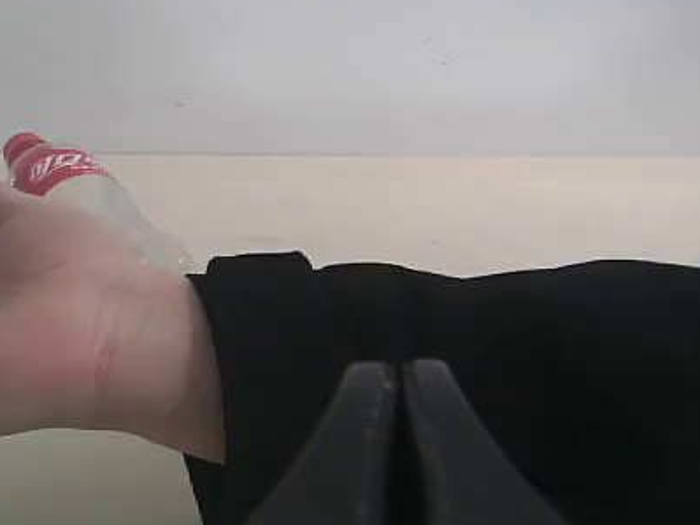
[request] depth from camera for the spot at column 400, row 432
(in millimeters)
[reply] Approx. 102 millimeters.
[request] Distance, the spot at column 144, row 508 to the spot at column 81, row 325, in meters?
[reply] Approx. 0.193 meters.
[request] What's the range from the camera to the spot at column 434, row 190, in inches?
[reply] Approx. 25.8 inches.
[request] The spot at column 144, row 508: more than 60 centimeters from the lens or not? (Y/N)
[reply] N.
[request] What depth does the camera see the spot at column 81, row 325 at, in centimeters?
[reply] Approx. 22.0 centimeters.
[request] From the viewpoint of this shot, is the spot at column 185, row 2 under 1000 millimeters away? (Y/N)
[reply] Y.
